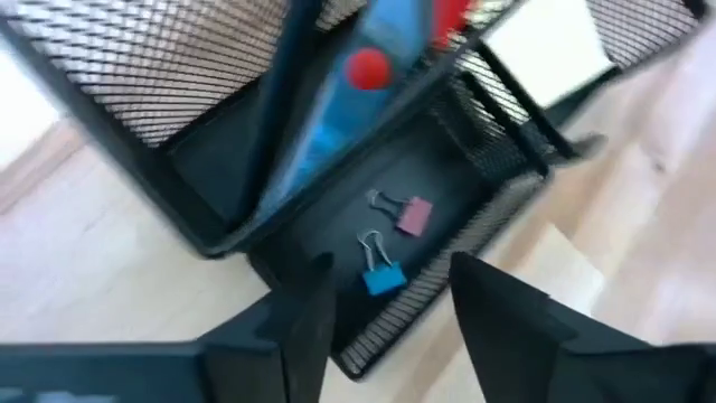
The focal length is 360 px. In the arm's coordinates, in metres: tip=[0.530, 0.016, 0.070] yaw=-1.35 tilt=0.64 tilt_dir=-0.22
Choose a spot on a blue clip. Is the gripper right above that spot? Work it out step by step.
Blue clip: pixel (383, 278)
Going straight down, the gripper lands at: (352, 273)
Offset right in the image ≈ 0.012 m
Offset up in the image ≈ -0.002 m
Image right, in the arm's axes = (cos(yaw), sin(yaw)) = (cos(-1.35), sin(-1.35)) = (0.219, -0.976)
Image up, in the arm's axes = (-sin(yaw), cos(yaw)) = (0.976, 0.219)
Move = offset right · image right + offset up · image up = 0.012 · (0.219, -0.976) + (-0.002) · (0.976, 0.219) = (0.001, -0.012) m
New position = tip + move = (0.530, 0.016) + (0.001, -0.012) = (0.531, 0.004) m
Distance to move = √(0.001² + (-0.012)²) = 0.012 m
Lined up (within 0.02 m)? 0.012 < 0.02, so yes
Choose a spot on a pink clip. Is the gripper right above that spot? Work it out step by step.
Pink clip: pixel (412, 213)
Going straight down, the gripper lands at: (352, 273)
Offset right in the image ≈ 0.024 m
Offset up in the image ≈ 0.026 m
Image right, in the arm's axes = (cos(yaw), sin(yaw)) = (cos(-1.35), sin(-1.35)) = (0.219, -0.976)
Image up, in the arm's axes = (-sin(yaw), cos(yaw)) = (0.976, 0.219)
Move = offset right · image right + offset up · image up = 0.024 · (0.219, -0.976) + 0.026 · (0.976, 0.219) = (0.031, -0.018) m
New position = tip + move = (0.530, 0.016) + (0.031, -0.018) = (0.561, -0.002) m
Distance to move = √(0.031² + (-0.018)²) = 0.036 m
Lined up (within 0.02 m)? 0.036 ≥ 0.02, so no
